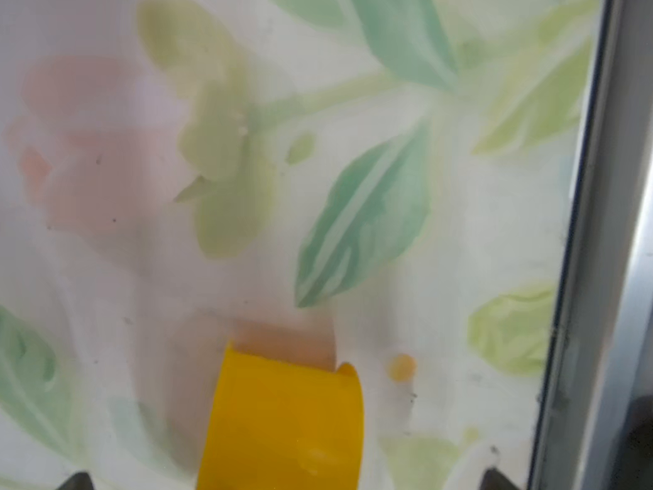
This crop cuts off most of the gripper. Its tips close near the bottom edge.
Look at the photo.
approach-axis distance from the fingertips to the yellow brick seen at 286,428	0.6 cm
